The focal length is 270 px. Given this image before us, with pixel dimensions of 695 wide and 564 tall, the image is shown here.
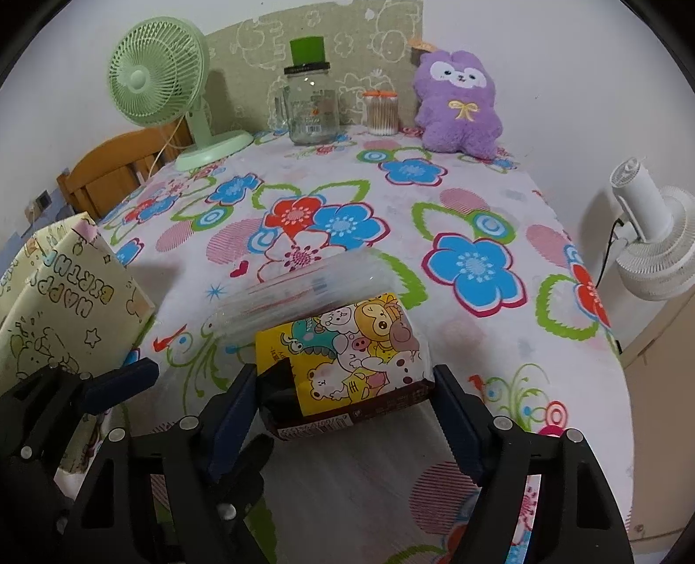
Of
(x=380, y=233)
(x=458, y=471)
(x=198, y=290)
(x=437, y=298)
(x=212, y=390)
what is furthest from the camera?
(x=380, y=233)

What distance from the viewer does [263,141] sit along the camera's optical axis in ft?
1.51

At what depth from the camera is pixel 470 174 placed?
0.977 ft

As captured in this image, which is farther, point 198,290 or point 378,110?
point 378,110

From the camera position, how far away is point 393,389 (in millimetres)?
96

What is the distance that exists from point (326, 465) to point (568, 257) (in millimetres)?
254

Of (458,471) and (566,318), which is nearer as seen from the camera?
(458,471)

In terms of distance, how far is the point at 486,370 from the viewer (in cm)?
12.9

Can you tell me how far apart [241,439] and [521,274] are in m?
0.21

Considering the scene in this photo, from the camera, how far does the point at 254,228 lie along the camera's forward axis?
0.24m

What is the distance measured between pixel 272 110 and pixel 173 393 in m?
0.57

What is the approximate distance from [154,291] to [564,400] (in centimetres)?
31.0

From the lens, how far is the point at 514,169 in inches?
12.68

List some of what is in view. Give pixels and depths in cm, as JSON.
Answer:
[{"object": "cartoon-printed tissue pack", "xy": [348, 349], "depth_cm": 11.0}]

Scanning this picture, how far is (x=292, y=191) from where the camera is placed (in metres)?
0.28

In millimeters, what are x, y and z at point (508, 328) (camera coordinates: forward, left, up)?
(145, -100, -28)

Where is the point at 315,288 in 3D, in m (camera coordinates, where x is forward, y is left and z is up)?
(0.150, 0.018, -0.003)

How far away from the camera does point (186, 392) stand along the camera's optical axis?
12.9cm
